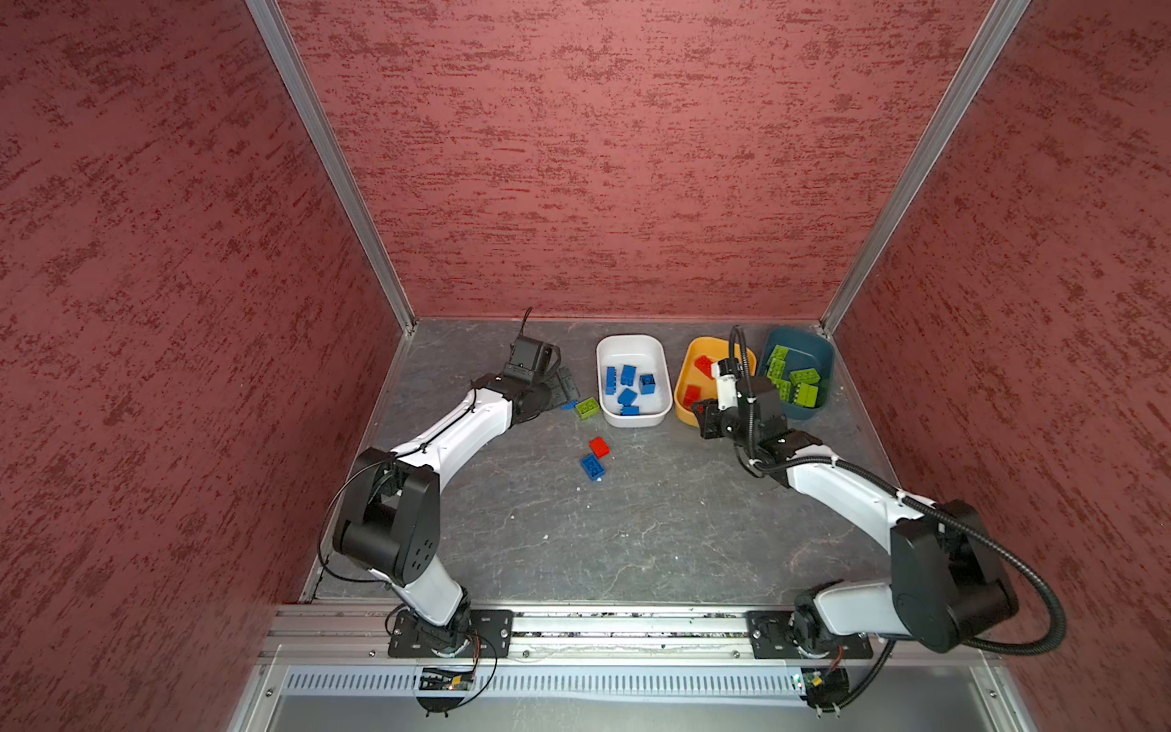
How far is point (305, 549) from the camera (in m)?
0.85
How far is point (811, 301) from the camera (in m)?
1.23
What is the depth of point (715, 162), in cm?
91.4
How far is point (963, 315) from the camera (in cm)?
82.4
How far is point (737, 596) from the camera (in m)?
0.80
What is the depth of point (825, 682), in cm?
72.7
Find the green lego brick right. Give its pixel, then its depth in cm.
(779, 357), 113.6 cm
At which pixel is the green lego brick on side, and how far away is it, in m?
(806, 395), 1.044 m
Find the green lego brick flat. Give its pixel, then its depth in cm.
(805, 376), 109.8 cm
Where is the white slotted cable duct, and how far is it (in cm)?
(730, 679), 72.0 cm
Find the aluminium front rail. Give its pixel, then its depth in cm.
(302, 634), 77.0 cm
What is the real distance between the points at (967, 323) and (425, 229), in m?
1.14
